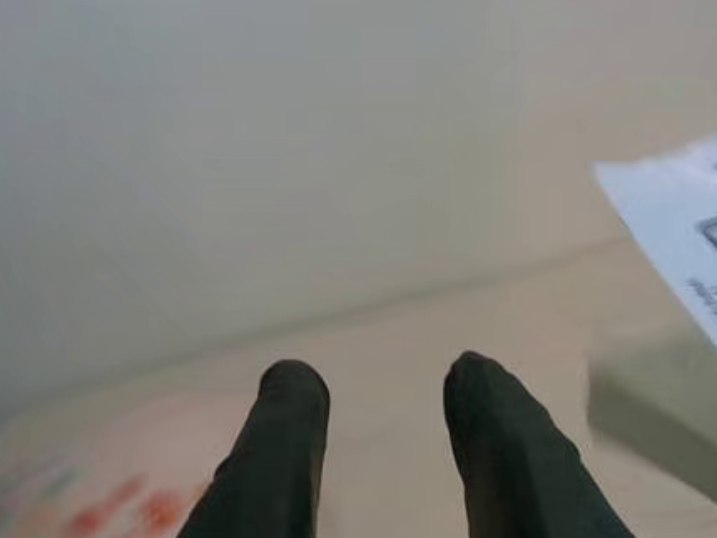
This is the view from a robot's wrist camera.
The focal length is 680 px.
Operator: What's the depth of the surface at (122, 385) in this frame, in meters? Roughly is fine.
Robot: 0.99 meters.
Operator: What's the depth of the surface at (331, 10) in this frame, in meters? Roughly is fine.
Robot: 0.94 meters.
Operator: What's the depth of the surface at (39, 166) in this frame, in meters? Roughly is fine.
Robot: 0.89 meters.
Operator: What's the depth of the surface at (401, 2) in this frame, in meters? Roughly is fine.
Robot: 0.97 meters.
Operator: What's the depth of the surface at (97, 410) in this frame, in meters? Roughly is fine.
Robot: 0.94 meters.
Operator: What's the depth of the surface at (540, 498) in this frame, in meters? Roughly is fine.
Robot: 0.07 meters.
